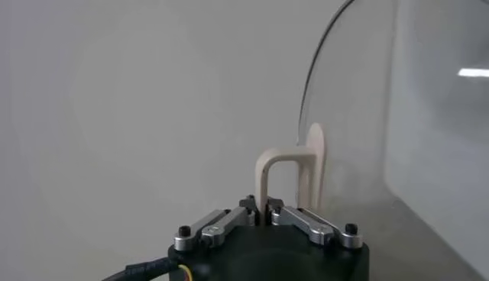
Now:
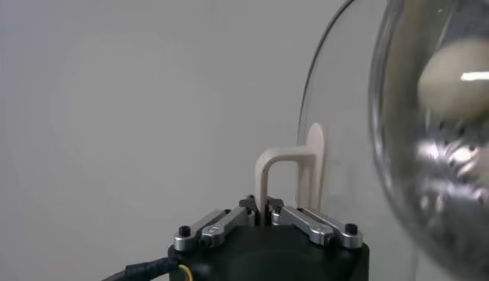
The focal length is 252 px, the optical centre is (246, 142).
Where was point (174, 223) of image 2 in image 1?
[157, 101]
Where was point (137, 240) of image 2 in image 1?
[127, 123]
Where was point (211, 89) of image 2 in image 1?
out of view
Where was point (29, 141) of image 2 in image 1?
[16, 39]
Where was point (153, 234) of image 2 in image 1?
[141, 115]
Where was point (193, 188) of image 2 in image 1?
[169, 64]
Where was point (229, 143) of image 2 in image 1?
[196, 13]
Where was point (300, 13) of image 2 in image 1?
out of view
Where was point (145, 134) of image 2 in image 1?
[119, 15]
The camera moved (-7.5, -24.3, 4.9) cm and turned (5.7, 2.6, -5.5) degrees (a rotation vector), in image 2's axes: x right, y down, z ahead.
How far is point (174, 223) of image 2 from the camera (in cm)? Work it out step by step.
Match in image 1: (157, 101)
Lens distortion: small
Corrected for the turn = (157, 101) rotated by (-5.7, -2.6, 5.5) degrees = (148, 117)
Disparity in y = 117 - 223 = -106 px
Pixels from centre = 117 - 142 = -25 px
Depth = (focal length · move down - pixels from centre · move ahead) / disparity = (252 · (-24.3) - (-25) · 4.9) / (-106) = (-6123.6 - (-122.5)) / (-106) = -6001.1 / (-106) = 56.6 cm
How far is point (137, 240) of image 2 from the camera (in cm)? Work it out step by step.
Match in image 1: (127, 123)
Lens distortion: small
Corrected for the turn = (127, 123) rotated by (-5.7, -2.6, 5.5) degrees = (115, 136)
Disparity in y = 136 - 240 = -104 px
Pixels from centre = 136 - 142 = -6 px
Depth = (focal length · move down - pixels from centre · move ahead) / disparity = (252 · (-24.3) - (-6) · 4.9) / (-104) = (-6123.6 - (-29.4)) / (-104) = -6094.2 / (-104) = 58.6 cm
